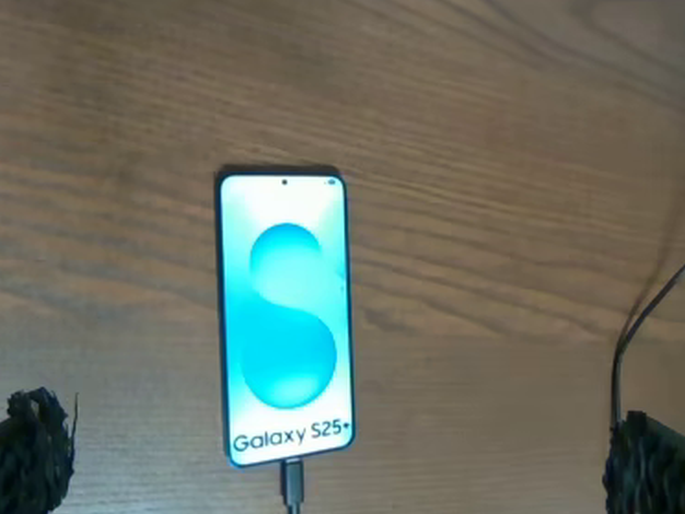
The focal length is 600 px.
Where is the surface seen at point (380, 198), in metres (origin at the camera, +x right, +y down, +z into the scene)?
(0.023, -0.036, 0.366)

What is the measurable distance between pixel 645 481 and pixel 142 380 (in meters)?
0.263

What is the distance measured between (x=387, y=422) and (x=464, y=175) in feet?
0.543

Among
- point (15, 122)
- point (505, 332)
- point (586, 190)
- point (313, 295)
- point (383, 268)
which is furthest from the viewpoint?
point (586, 190)

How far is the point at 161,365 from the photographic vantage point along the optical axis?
31.0 cm

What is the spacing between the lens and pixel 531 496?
418mm

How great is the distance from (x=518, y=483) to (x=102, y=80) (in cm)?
36.2

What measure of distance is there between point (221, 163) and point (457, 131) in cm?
16.0

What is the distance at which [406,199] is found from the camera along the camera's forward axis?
374 millimetres

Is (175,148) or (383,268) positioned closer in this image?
(175,148)

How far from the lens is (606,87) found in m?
0.454

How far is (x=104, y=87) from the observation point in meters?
0.297

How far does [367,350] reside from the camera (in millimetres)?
362

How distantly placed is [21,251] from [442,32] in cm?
28.2

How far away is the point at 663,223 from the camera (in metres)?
0.481

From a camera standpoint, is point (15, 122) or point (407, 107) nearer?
point (15, 122)

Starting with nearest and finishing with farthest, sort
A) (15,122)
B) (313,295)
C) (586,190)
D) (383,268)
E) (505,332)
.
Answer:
(15,122) → (313,295) → (383,268) → (505,332) → (586,190)

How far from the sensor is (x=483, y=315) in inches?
15.76

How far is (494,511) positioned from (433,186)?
22.0cm

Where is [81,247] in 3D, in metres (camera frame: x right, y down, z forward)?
(-0.128, -0.005, 0.293)

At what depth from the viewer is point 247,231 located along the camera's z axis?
32.1 cm

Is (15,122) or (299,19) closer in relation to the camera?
(15,122)

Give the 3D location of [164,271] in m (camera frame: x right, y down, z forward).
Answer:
(-0.092, 0.008, 0.310)
